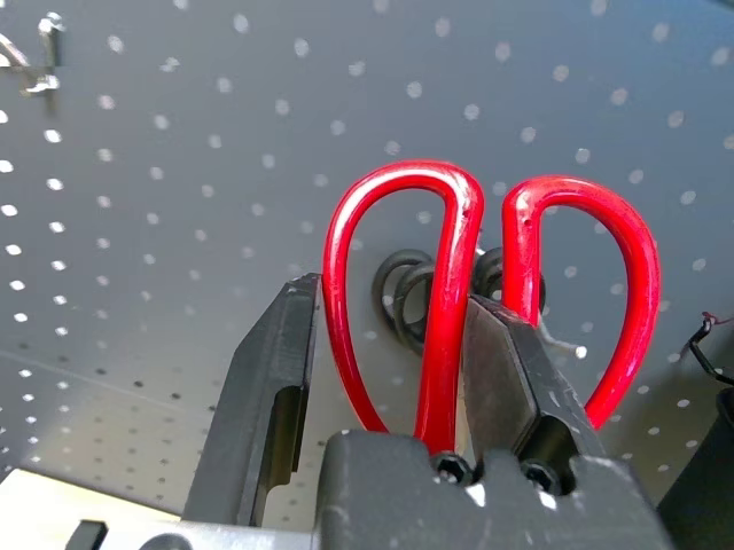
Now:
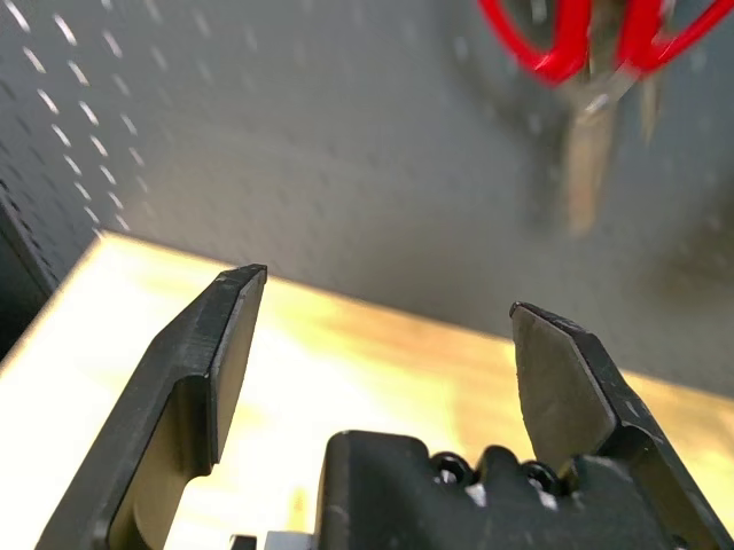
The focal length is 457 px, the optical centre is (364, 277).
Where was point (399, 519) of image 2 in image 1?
on the gripper
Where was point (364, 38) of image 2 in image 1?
[330, 365]
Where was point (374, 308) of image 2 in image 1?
out of view
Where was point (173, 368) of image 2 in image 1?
on the gripper
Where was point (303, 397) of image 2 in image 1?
out of view
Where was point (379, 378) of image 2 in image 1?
out of view
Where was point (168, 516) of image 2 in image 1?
on the gripper
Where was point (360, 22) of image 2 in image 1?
[328, 356]
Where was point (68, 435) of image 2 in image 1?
out of view
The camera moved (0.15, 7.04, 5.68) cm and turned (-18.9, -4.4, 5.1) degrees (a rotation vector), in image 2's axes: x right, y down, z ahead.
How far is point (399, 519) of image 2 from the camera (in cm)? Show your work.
In image 1: it moves with the camera, so can't triangulate
Estimated depth ~ 5.3 cm
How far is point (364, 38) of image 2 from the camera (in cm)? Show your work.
In image 1: (330, 365)
Lens distortion: small
Without the rotation = (330, 365) rotated by (18.9, 4.4, -5.1) degrees = (367, 214)
Shift in y = 214 - 38 = 176 px
Pixels from centre = 214 - 277 = -63 px
Depth = (focal length * move down - pixels from centre * move ahead) / shift = (457 * 7.04 - (-63) * 5.68) / 176 = (3217.28 - (-357.84)) / 176 = 3575.12 / 176 = 20.3 cm
